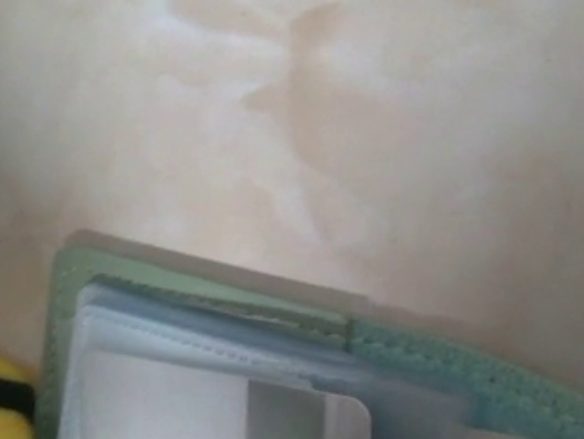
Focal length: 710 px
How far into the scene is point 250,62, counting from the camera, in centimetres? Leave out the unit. 11.0
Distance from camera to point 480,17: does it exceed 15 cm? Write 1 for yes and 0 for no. 0
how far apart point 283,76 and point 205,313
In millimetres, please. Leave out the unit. 38
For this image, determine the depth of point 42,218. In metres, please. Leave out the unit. 0.132
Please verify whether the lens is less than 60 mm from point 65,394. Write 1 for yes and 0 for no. 0
